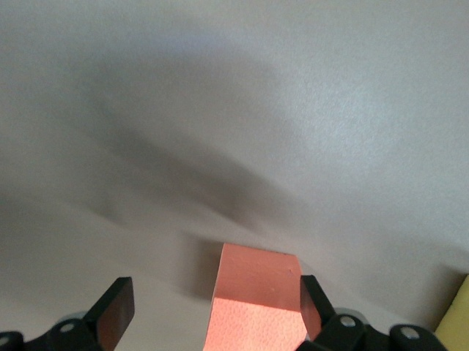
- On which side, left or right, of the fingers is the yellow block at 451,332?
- Right
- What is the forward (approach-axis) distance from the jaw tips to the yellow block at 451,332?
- 4.9 centimeters
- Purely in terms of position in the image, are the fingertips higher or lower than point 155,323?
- Higher
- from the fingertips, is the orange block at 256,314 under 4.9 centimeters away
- Yep
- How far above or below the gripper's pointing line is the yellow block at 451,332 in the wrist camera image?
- 7.0 centimeters down
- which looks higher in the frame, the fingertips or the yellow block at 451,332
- The fingertips
